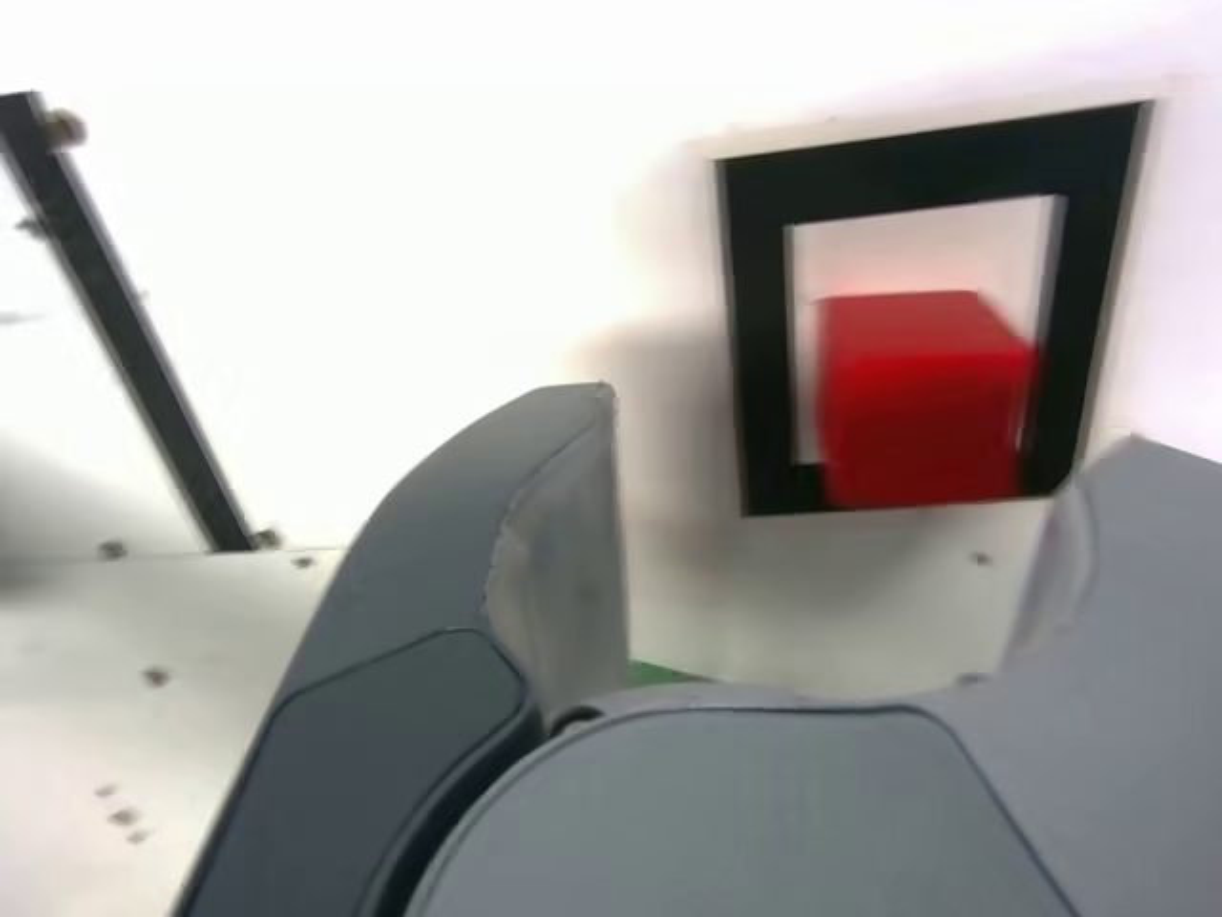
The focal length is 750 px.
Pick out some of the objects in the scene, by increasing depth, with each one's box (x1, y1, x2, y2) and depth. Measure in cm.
1. red cube: [813, 290, 1035, 508]; 15.9 cm
2. black square frame: [714, 101, 1153, 516]; 17.2 cm
3. black metal bar: [0, 94, 256, 552]; 20.6 cm

